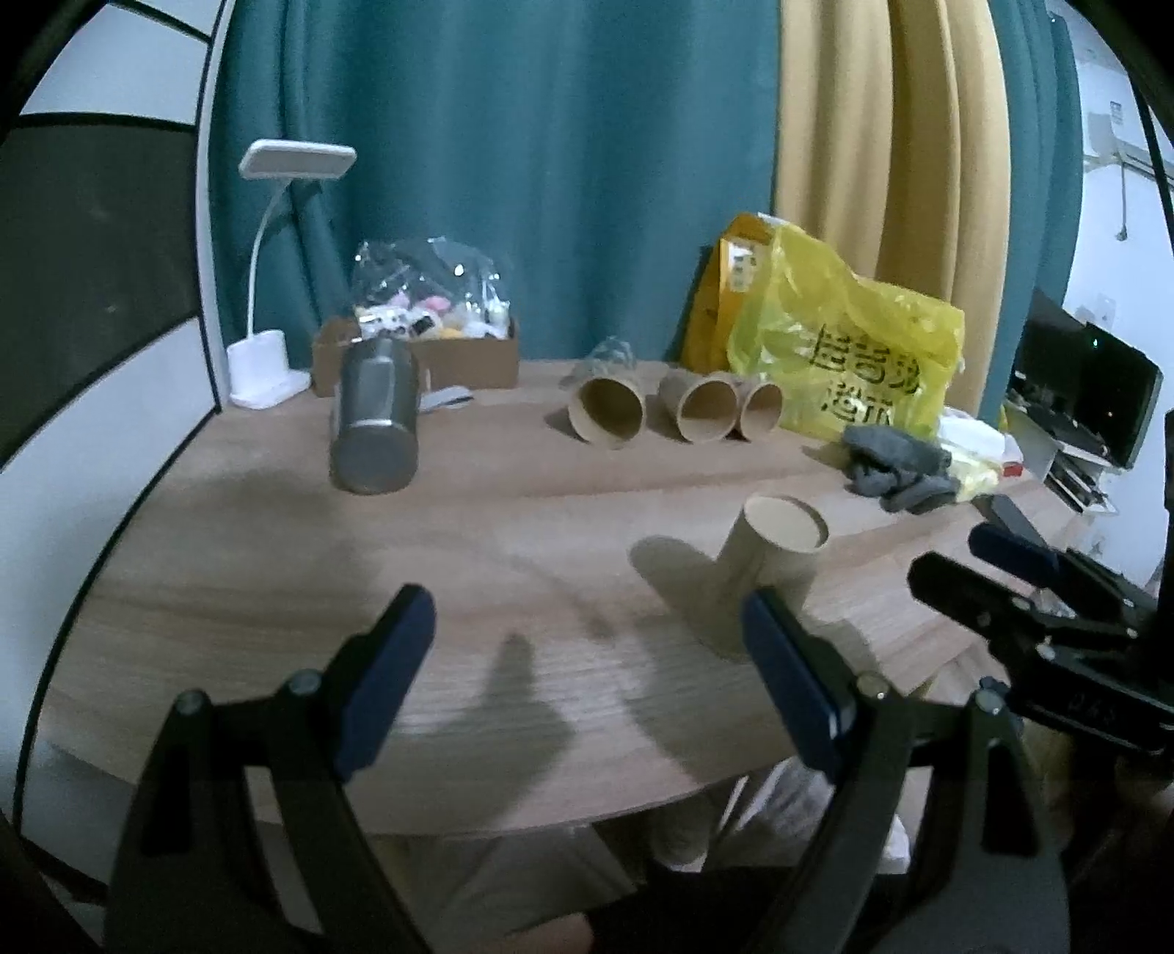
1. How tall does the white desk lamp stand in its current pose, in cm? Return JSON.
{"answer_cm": 30.0}
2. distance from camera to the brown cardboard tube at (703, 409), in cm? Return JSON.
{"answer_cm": 49.6}
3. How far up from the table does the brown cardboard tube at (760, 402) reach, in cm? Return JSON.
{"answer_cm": 6.5}
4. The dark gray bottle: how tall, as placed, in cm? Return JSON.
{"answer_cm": 8.5}
